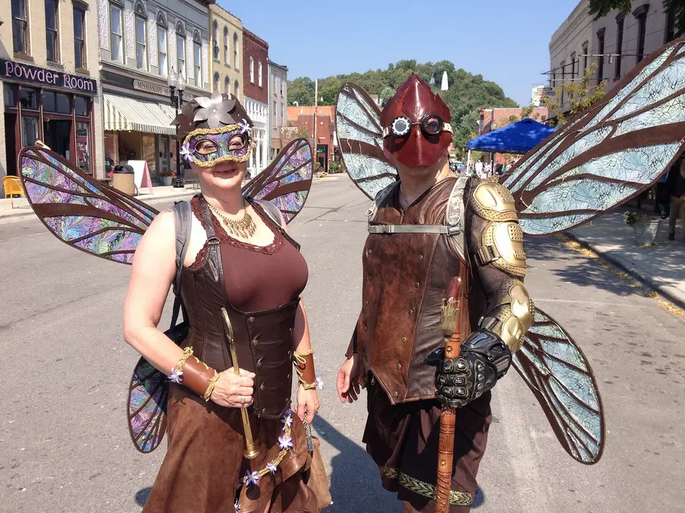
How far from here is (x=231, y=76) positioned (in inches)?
1514

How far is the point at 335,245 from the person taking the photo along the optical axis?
11851 millimetres

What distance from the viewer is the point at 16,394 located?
4.39m

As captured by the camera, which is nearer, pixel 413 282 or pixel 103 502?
pixel 413 282

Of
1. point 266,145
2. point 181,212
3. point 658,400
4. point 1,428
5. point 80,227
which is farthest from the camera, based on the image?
point 266,145

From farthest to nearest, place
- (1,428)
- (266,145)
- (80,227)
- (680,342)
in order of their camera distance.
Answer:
(266,145)
(680,342)
(1,428)
(80,227)

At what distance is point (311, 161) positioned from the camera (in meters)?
3.04

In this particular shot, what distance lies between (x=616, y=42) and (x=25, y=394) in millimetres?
23383

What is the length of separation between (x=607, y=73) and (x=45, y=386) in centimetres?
2348

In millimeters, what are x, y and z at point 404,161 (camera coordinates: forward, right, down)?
(2136, 225, -349)

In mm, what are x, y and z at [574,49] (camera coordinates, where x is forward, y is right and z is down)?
(28639, 11422, -10203)

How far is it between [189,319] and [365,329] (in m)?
0.69

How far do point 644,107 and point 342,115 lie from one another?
5.09 ft

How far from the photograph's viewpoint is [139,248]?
194cm

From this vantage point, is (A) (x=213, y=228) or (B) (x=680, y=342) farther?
(B) (x=680, y=342)

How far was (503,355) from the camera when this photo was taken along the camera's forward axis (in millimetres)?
1732

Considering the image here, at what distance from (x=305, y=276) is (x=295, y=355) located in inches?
13.6

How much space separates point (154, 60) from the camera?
2870cm

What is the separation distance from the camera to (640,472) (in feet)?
11.5

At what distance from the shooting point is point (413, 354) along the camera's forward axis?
213 cm

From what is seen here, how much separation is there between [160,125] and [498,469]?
27.1m

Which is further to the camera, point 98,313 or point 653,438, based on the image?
point 98,313

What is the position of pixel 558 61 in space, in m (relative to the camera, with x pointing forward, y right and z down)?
(33.42, 12.38, -11.21)
